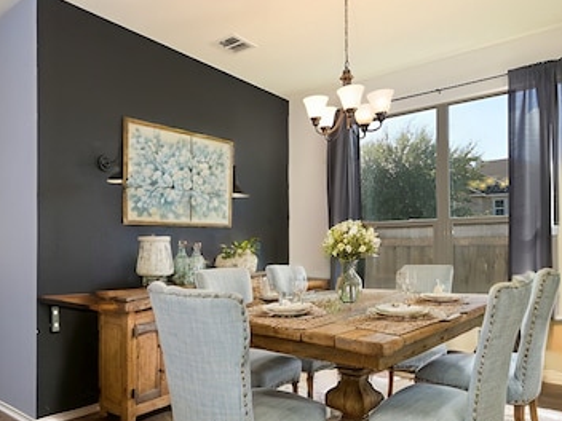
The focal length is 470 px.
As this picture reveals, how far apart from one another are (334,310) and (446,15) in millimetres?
2562

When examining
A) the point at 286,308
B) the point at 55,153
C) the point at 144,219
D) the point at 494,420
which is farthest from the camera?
the point at 144,219

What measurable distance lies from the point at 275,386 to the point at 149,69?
263cm

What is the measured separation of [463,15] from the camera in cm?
385

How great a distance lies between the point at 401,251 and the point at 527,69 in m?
1.81

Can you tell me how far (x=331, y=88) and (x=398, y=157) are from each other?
40.7 inches

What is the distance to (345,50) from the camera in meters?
4.14

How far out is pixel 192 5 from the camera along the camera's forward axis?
3.31 meters

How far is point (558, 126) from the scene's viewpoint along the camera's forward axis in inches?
162

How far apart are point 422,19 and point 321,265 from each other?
8.10 feet

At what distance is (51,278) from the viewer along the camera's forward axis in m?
2.84

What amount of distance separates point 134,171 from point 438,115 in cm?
290

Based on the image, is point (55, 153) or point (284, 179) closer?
point (55, 153)

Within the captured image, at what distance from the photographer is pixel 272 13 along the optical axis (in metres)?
3.55

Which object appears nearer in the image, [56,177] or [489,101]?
[56,177]

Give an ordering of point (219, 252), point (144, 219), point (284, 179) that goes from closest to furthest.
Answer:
point (144, 219) < point (219, 252) < point (284, 179)

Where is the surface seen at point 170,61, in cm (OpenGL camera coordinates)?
(-95, 125, -394)

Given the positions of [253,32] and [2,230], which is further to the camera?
[253,32]

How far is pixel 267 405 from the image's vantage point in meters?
1.78

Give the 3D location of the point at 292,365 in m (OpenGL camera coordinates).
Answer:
(0.06, -0.90, -2.67)

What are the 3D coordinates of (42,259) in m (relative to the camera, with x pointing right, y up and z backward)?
(-1.54, -0.31, -2.78)

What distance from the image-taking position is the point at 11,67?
10.1 ft

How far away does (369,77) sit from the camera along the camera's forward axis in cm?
506
